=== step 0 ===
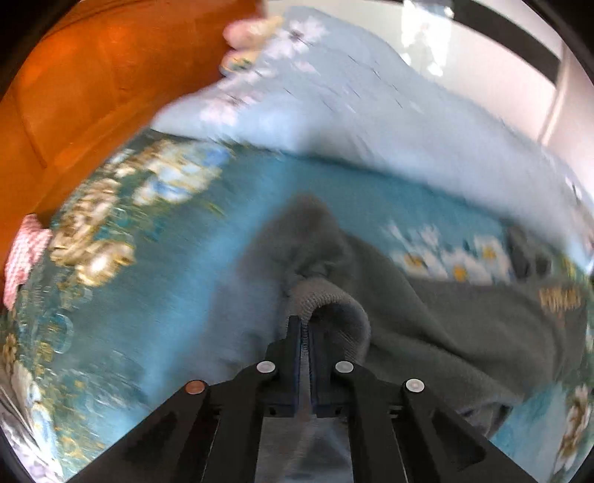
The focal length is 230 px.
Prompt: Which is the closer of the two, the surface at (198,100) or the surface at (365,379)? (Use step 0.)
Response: the surface at (365,379)

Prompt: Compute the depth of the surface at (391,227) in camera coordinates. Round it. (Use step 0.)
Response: 0.25m

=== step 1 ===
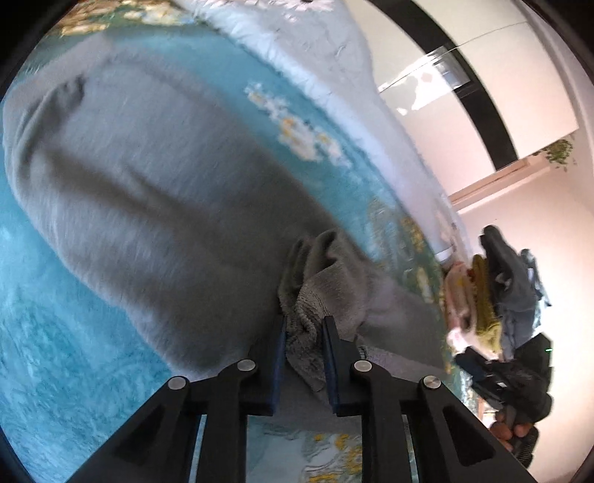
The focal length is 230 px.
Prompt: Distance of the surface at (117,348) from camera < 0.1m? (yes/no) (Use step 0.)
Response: no

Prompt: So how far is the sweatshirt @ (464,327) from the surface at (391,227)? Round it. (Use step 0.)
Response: 0.14m

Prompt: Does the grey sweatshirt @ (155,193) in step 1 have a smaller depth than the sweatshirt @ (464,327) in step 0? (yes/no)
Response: yes

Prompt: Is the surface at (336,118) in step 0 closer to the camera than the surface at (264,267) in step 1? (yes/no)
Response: no

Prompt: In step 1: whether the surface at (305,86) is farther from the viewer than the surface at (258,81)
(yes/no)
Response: yes

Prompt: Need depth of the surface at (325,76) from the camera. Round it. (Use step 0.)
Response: 0.46m

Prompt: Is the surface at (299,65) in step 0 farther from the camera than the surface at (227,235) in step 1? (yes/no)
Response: yes

